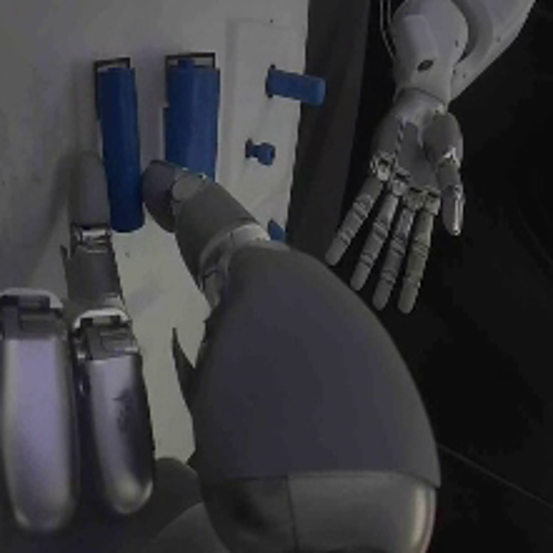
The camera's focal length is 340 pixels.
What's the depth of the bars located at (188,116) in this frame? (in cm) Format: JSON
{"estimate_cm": 14.7}
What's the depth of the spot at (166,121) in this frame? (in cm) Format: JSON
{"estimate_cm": 15.3}
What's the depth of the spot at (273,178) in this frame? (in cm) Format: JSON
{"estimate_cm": 33.2}
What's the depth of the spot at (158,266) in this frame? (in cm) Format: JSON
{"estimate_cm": 19.9}
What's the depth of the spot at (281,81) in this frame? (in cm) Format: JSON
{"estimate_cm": 24.8}
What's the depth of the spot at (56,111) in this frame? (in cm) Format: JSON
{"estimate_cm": 10.8}
